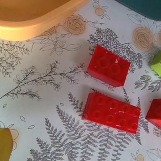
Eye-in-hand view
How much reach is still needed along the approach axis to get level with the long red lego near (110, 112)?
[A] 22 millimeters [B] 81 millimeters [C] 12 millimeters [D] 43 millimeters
B
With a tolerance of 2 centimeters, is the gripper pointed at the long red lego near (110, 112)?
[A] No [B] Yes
A
